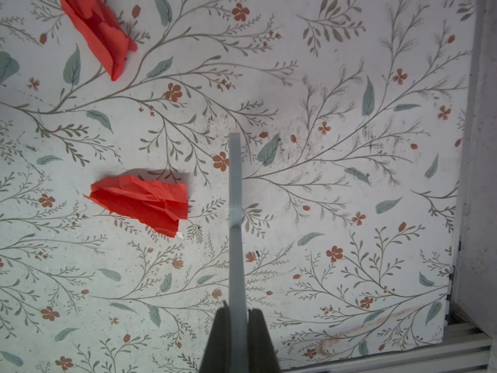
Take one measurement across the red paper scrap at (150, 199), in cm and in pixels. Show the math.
Real size ≈ 8.8 cm
Edge pixels: (101, 179), (187, 215)
Size in pixels = sqrt((187 - 101)^2 + (215 - 179)^2) = 93 px
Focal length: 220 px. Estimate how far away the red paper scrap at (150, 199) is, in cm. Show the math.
Distance = focal length * real size / size in pixels = 220 * 8.8 / 93 = 20.8 cm
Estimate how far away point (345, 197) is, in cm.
24.6
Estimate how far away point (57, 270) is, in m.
0.241
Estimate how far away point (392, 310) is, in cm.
28.1
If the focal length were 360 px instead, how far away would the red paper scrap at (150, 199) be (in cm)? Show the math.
Distance = focal length * real size / size in pixels = 360 * 8.8 / 93 = 34.1 cm
